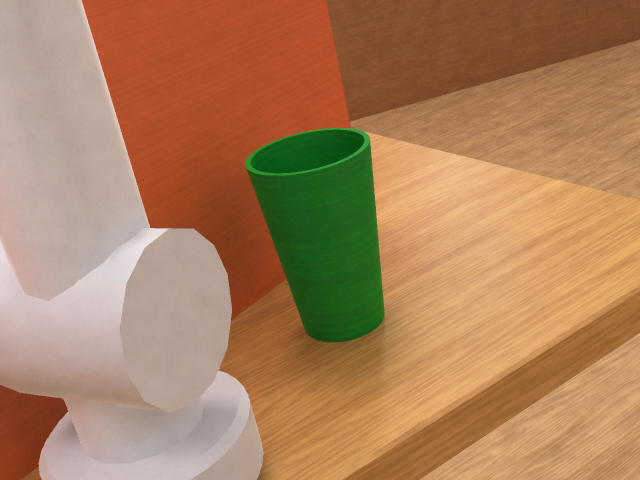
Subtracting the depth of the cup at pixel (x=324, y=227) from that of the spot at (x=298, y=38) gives 0.10 m.
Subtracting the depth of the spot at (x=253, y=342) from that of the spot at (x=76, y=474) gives -0.14 m.
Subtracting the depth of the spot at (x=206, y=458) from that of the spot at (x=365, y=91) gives 2.94 m.
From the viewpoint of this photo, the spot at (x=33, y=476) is 0.42 m away.
